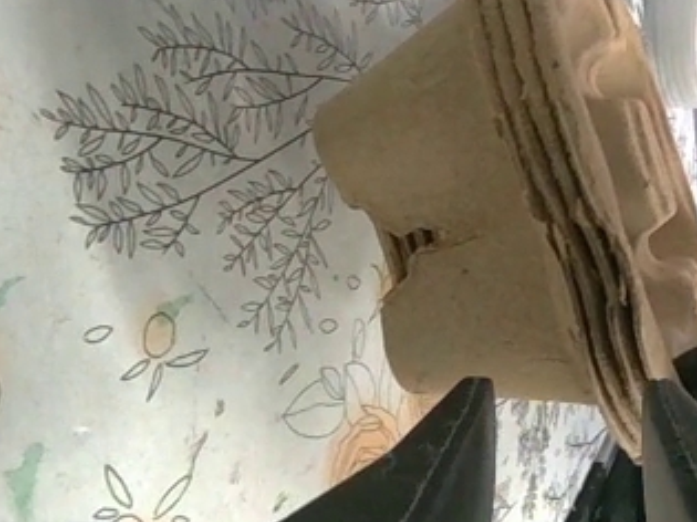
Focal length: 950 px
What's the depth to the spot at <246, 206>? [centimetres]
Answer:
approx. 21 cm
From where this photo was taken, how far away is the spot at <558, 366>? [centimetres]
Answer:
approx. 16 cm
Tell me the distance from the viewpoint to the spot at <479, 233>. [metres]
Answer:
approx. 0.17 m
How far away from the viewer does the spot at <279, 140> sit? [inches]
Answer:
approx. 9 in
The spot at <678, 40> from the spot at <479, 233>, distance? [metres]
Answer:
approx. 0.40 m
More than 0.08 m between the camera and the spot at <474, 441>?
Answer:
yes
